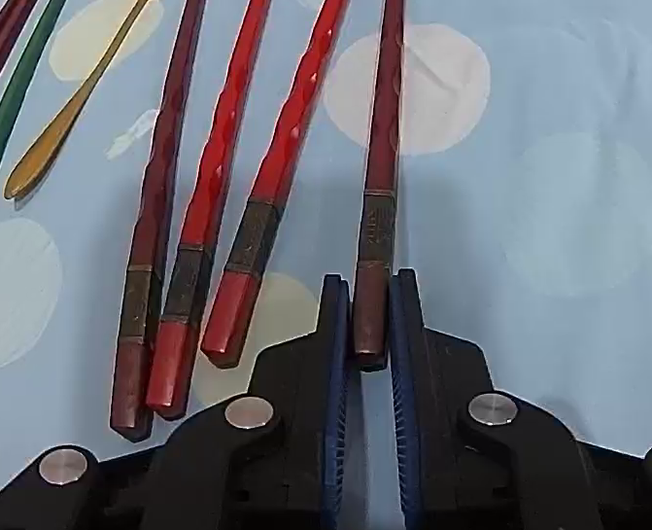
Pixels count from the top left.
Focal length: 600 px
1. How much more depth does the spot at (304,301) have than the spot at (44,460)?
61 mm
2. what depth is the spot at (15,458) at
128 mm
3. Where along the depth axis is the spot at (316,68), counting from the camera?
163 mm
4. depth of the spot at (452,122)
148 mm
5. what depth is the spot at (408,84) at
156 mm
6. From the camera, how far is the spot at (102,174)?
163 mm
